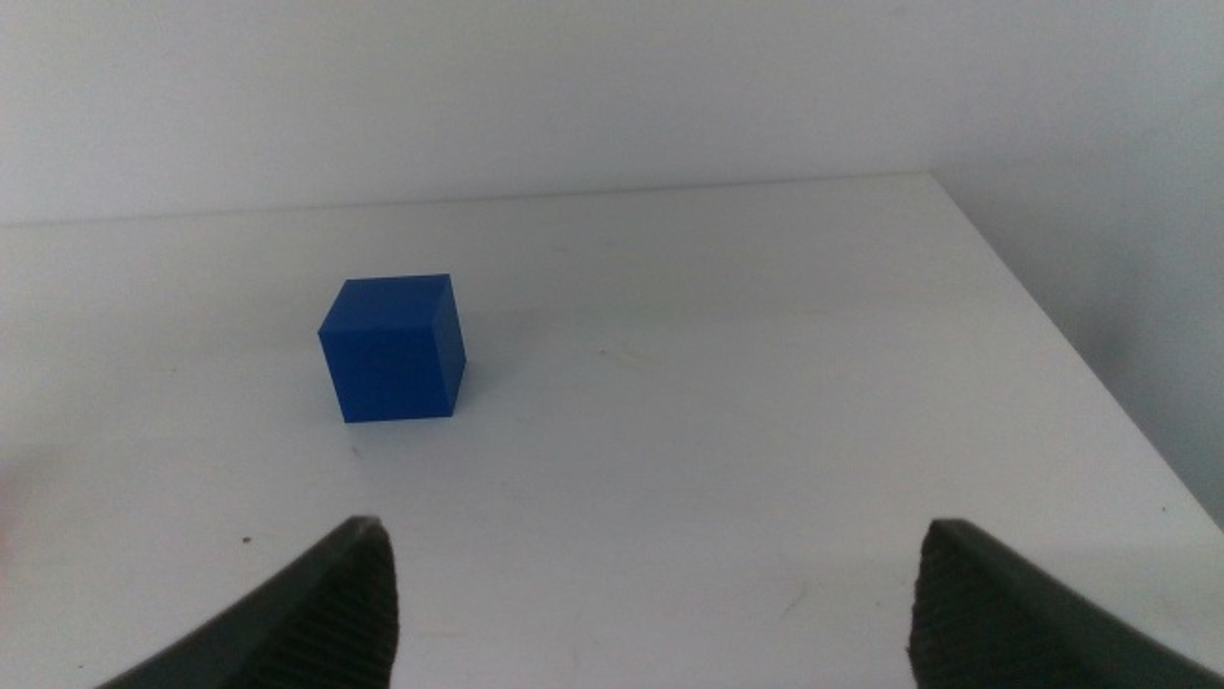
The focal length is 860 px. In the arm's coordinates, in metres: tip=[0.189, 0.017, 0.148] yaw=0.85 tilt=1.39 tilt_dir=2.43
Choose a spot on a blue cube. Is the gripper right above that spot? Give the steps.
Blue cube: pixel (389, 333)
Where the gripper would land: below the picture
Gap right in the picture ~ -0.110 m
Gap up in the picture ~ 0.245 m
Picture right, in the arm's axes = (cos(yaw), sin(yaw)) = (cos(0.85), sin(0.85)) = (0.660, 0.751)
Picture up, in the arm's axes = (-sin(yaw), cos(yaw)) = (-0.751, 0.660)
Move = gap right * picture right + gap up * picture up = -0.110 * (0.660, 0.751) + 0.245 * (-0.751, 0.660) = (-0.257, 0.079) m
Goal = tip + move = (0.189, 0.017) + (-0.257, 0.079) = (-0.068, 0.096) m
Distance to move = sqrt((-0.257)**2 + 0.079**2) = 0.269 m
Lined up (within 0.02 m)? 0.269 >= 0.02, so no
